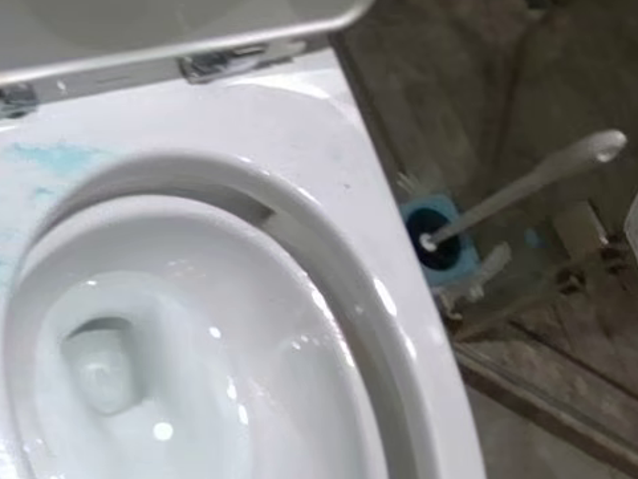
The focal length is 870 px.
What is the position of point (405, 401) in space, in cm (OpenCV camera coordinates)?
(6.0, 11.8, 63.1)

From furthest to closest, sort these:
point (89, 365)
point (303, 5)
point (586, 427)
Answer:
point (586, 427) → point (89, 365) → point (303, 5)

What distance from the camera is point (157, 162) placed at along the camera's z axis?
59.5 cm

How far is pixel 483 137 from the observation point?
1.353 meters

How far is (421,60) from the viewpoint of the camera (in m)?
1.365

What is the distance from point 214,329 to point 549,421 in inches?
25.59

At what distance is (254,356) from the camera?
0.707m

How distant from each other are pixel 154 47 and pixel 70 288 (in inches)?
8.28

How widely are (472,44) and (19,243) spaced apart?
1.070 meters

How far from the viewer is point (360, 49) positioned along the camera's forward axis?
4.310ft

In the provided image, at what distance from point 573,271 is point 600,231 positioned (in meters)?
0.059

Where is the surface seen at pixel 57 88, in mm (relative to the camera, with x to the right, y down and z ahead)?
(-168, -96, 538)

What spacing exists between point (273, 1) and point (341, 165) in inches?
5.49

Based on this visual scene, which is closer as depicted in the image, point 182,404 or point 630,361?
point 182,404

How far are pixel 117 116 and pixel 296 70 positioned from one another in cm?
15.7

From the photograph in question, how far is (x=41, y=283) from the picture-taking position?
1.976 feet

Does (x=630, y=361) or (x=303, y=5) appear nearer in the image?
(x=303, y=5)

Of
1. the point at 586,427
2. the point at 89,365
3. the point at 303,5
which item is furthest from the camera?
the point at 586,427

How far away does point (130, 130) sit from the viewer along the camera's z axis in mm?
577

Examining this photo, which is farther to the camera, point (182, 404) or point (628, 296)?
point (628, 296)

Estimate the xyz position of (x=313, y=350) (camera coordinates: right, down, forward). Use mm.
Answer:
(-6, 90, 687)

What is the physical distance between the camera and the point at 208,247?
2.260ft

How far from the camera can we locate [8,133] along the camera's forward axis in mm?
529
